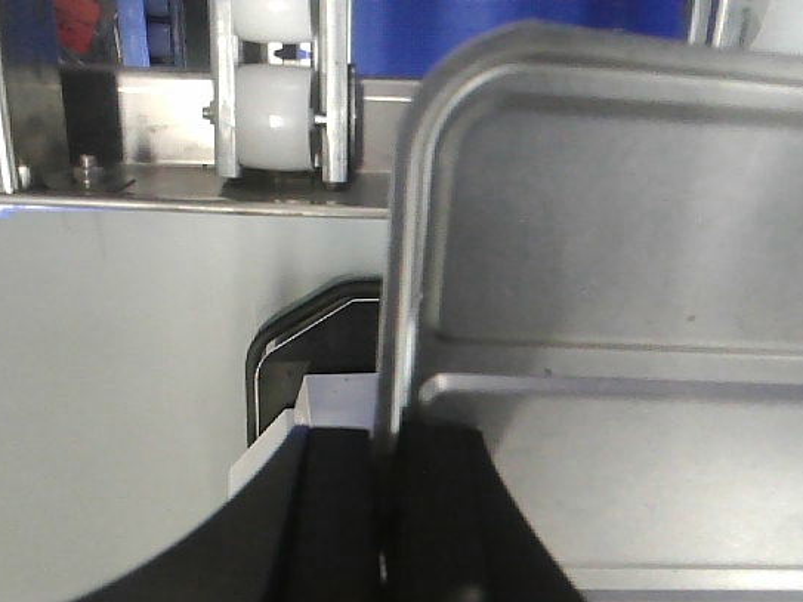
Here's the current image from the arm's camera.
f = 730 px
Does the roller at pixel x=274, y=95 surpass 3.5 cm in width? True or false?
false
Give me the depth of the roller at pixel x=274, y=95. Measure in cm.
about 21.5 cm
